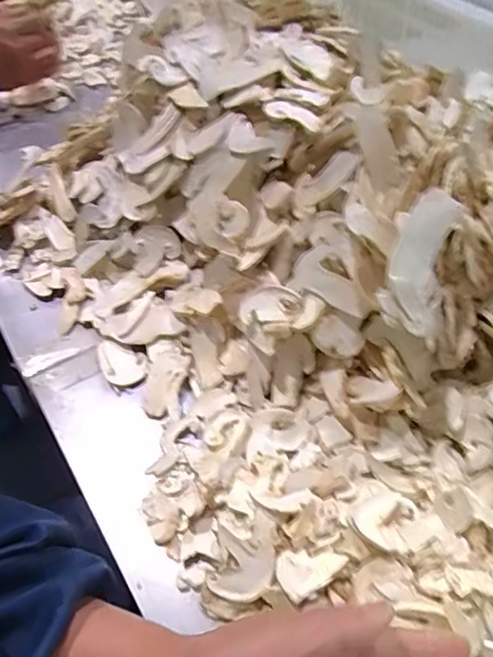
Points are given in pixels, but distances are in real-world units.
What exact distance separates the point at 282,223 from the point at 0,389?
95.2cm

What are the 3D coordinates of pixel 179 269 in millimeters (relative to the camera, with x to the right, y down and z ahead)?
(-71, -62, 554)

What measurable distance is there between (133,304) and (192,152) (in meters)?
0.166

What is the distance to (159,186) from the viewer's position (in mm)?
548

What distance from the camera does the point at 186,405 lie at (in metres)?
0.489

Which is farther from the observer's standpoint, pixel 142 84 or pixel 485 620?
pixel 142 84

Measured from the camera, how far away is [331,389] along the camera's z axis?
1.534 feet

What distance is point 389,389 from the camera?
1.453 feet

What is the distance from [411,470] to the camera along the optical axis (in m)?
0.443

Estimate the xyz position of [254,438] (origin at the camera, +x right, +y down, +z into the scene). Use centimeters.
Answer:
(0.7, 9.6, 45.9)

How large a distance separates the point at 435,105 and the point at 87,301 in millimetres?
390

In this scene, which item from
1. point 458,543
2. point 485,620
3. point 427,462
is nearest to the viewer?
point 485,620

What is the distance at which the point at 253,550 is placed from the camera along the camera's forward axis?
0.389 meters

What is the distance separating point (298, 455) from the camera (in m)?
0.444

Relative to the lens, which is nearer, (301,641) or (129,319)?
(301,641)

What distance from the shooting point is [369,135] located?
44.2 cm

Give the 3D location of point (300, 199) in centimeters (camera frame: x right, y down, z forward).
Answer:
(5.0, -11.9, 48.8)

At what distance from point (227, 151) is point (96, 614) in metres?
0.406

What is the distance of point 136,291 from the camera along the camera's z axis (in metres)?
0.548

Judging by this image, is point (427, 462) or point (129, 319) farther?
point (129, 319)

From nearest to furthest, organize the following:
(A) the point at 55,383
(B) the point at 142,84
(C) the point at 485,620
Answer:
(C) the point at 485,620
(A) the point at 55,383
(B) the point at 142,84

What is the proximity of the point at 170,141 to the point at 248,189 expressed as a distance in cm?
10.3

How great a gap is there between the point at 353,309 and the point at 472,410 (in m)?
0.135
